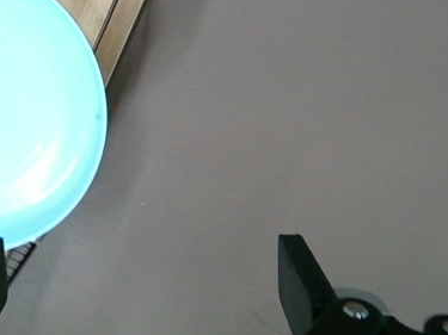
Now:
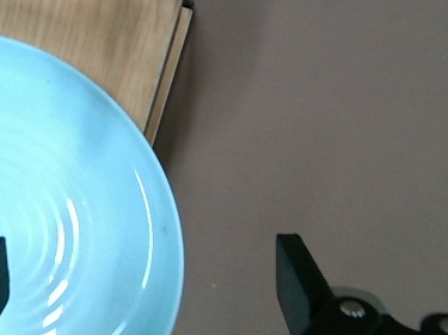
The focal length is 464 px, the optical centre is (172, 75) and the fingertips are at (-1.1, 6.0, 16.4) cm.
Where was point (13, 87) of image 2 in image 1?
[8, 5]
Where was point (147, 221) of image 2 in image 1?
[87, 108]
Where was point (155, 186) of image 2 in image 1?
[95, 87]
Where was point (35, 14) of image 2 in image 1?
out of view
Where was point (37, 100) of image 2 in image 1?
[23, 16]
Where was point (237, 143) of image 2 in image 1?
[175, 91]
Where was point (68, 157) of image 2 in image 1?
[40, 60]
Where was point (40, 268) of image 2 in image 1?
[12, 135]
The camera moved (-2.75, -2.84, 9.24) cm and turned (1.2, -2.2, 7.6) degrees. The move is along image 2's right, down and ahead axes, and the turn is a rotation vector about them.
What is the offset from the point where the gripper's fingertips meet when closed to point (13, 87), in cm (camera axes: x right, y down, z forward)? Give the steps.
In image 1: (8, 5)
Lens distortion: small
Corrected for the turn = (8, 5) rotated by (-1.2, 2.2, -7.6) degrees = (21, 36)
Shift in y = 36 - 87 = -51 px
Pixels from centre = 36 - 75 = -39 px
Depth = (focal length * move down - pixels from centre * move ahead) / shift = (464 * (-2.84) - (-39) * 9.24) / (-51) = (-1317.76 - (-360.36)) / (-51) = -957.4 / (-51) = 18.8 cm
Right of the camera = (x - centre x) * depth / focal length = (13 - 172) * 18.8 / 464 = -6.4 cm
Down from the camera = (y - centre y) * depth / focal length = (87 - 75) * 18.8 / 464 = 0.5 cm
Offset = (right, down, depth) - fingertips = (-6.4, 0.5, 18.8) - (-1.1, 6.0, 16.4) = (-5.3, -5.5, 2.4) cm
Is that point where the fingertips would close? no
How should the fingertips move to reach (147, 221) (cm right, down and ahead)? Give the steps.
In image 1: (87, 108)
Lens distortion: small
Corrected for the turn = (87, 108) rotated by (-1.2, 2.2, -7.6) degrees = (111, 127)
Shift in y = 127 - 221 = -94 px
Pixels from centre = 127 - 75 = 52 px
Depth = (focal length * move down - pixels from centre * move ahead) / shift = (464 * (-2.84) - 52 * 9.24) / (-94) = (-1317.76 - 480.48) / (-94) = -1798.24 / (-94) = 19.1 cm
Right of the camera = (x - centre x) * depth / focal length = (147 - 172) * 19.1 / 464 = -1.0 cm
Down from the camera = (y - centre y) * depth / focal length = (221 - 75) * 19.1 / 464 = 6.0 cm
Offset = (right, down, depth) - fingertips = (-1.0, 6.0, 19.1) - (-1.1, 6.0, 16.4) = (0.1, 0.0, 2.7) cm
Is that point where the fingertips would close? no
